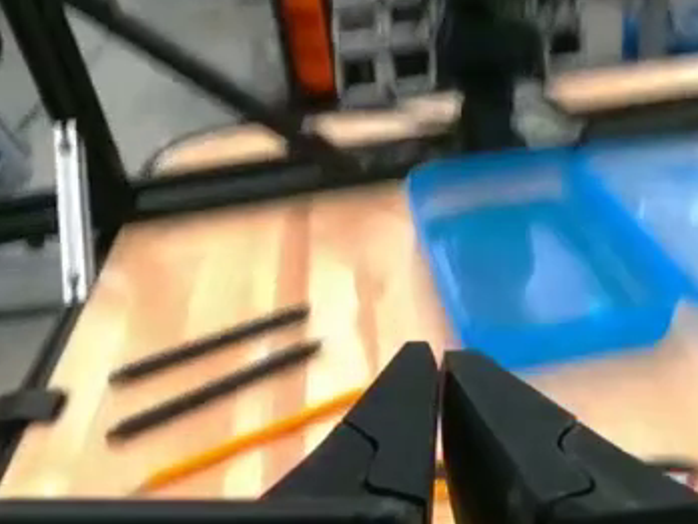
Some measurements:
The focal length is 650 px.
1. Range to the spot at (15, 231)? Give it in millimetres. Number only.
620
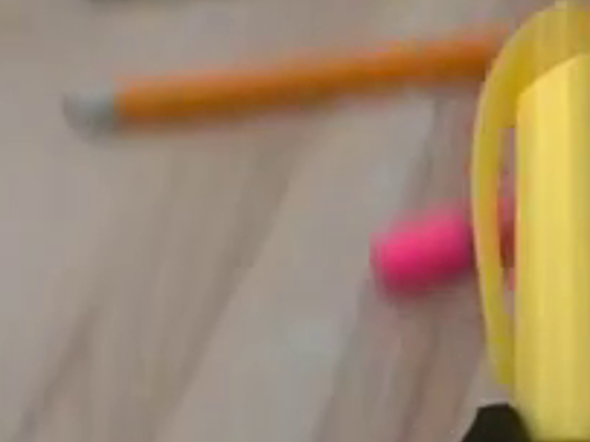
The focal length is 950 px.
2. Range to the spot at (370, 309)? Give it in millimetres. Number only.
160
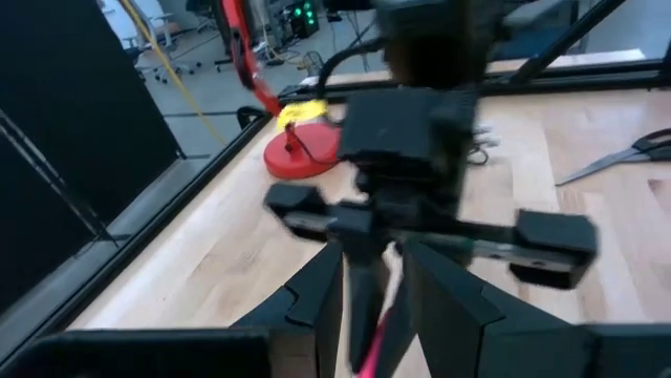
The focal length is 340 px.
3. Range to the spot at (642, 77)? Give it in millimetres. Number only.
557
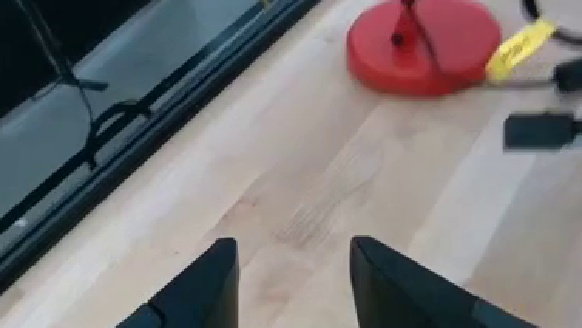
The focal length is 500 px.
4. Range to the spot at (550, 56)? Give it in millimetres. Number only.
498
